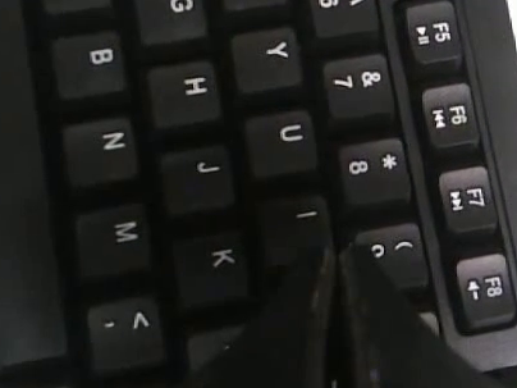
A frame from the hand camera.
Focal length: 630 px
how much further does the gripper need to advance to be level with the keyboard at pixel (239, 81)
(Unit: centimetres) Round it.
3 centimetres
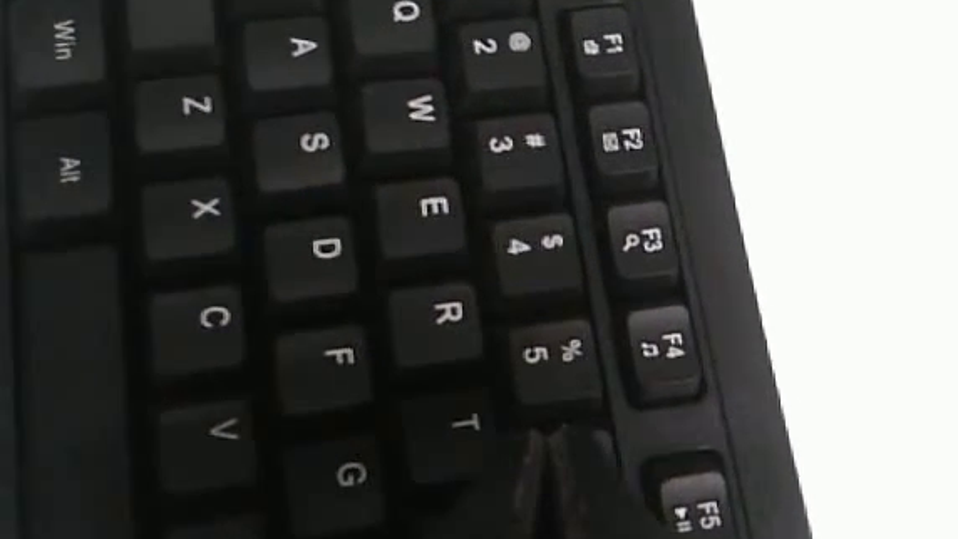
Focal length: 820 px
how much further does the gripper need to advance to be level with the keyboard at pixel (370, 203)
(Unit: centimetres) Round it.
4 centimetres
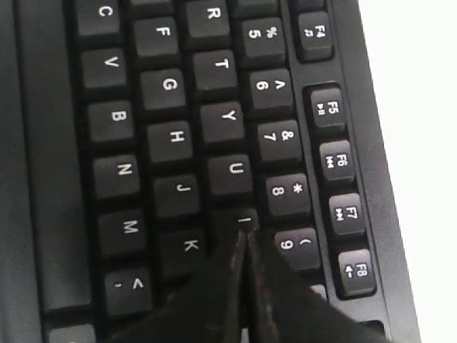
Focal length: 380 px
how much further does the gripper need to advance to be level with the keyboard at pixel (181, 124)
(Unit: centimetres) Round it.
3 centimetres
